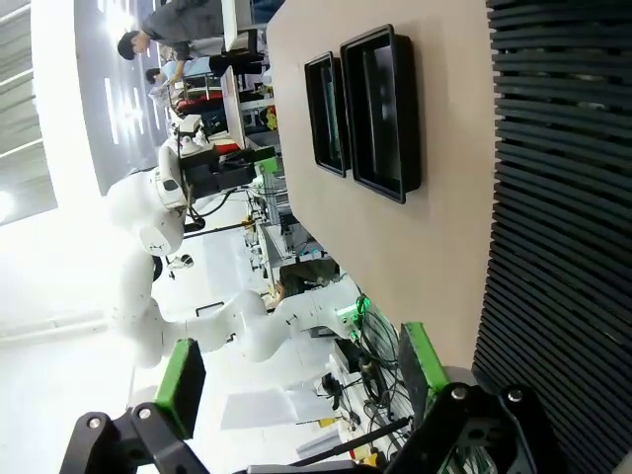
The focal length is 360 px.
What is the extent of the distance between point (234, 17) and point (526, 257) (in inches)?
78.40

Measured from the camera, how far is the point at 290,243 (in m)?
3.416

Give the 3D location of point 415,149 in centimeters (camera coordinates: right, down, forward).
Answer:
(10.5, -10.0, 36.5)

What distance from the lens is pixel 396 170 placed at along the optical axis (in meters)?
0.426

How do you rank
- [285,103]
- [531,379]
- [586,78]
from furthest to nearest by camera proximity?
1. [285,103]
2. [531,379]
3. [586,78]

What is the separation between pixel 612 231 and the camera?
0.152 m

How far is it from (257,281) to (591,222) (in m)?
2.737

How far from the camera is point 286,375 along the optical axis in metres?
3.173

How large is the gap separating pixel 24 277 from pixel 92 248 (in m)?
1.102

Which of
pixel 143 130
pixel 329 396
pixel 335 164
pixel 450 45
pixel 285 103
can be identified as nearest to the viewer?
pixel 450 45

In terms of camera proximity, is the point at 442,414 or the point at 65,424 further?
the point at 65,424

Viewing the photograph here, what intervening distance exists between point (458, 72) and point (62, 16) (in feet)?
15.402

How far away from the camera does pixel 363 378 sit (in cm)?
109.2

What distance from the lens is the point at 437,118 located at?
324 mm

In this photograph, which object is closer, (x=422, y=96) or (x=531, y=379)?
(x=531, y=379)

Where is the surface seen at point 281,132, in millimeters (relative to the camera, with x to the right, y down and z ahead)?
(-102, -322, 1006)

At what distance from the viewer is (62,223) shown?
11.476 feet

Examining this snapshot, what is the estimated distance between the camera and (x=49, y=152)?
3245 mm

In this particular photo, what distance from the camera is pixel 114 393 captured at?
2937 mm

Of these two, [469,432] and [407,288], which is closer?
[469,432]

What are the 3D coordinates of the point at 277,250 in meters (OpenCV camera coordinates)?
(-0.343, 0.060, 3.119)

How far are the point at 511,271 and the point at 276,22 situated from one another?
863 mm

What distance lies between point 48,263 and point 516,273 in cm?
474.3
